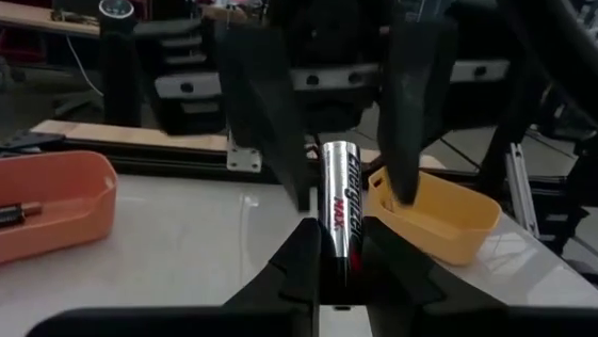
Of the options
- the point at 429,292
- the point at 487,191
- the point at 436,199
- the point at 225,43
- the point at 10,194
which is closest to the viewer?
the point at 429,292

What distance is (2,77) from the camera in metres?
2.975

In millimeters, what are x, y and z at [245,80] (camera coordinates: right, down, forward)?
(-21, -35, 137)

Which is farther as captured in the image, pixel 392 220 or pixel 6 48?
pixel 6 48

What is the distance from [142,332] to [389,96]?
0.413 ft

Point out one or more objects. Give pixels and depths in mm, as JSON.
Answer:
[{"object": "battery", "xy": [340, 202], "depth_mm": 102}]

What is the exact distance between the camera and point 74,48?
2.539 m

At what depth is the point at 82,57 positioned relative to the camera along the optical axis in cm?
257.5

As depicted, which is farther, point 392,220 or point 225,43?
point 392,220

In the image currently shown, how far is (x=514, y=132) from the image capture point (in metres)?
0.538

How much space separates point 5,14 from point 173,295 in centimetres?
268.3

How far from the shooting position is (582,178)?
636 mm

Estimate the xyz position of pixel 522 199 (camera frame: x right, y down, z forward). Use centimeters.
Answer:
(34.6, 4.8, 52.1)

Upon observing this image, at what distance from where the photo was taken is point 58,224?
0.313 meters

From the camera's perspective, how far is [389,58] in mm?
148

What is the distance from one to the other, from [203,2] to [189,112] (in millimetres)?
2448

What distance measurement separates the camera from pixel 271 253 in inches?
14.77

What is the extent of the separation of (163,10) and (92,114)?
42.68 inches
